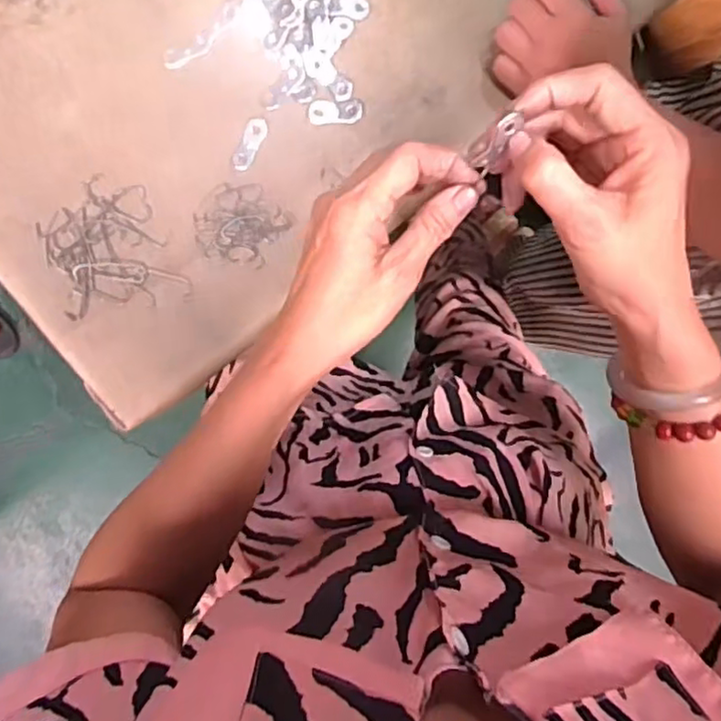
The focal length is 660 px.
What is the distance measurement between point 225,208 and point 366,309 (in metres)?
0.201

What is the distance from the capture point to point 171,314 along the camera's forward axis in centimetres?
47.8

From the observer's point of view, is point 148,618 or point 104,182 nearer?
point 148,618

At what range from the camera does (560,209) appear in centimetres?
28.8

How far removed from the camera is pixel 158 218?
1.556 feet

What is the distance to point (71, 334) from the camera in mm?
471

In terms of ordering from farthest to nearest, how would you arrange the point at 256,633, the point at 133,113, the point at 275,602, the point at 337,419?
the point at 337,419, the point at 133,113, the point at 275,602, the point at 256,633

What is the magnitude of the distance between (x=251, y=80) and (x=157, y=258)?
142 mm

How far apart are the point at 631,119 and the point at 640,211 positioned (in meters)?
0.039

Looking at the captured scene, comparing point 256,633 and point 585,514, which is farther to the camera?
point 585,514

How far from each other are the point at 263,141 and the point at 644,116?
27.7cm

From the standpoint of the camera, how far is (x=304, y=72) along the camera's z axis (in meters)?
0.468

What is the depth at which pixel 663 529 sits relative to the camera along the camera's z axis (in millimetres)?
394

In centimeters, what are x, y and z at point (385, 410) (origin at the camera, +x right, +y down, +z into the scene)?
(2.2, 4.3, 57.3)

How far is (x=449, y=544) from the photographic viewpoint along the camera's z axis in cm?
38.3

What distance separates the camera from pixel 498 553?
381 mm

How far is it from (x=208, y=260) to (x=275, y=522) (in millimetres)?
194

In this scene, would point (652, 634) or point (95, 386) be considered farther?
point (95, 386)

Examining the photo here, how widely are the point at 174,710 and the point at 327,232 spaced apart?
20.9cm

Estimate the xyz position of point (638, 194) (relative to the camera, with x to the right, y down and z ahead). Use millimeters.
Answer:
(119, -71, 285)

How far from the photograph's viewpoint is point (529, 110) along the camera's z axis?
0.291 m

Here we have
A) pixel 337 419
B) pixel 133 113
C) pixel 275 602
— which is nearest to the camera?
pixel 275 602

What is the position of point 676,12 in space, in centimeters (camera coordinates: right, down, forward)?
(31.7, -34.9, 66.2)
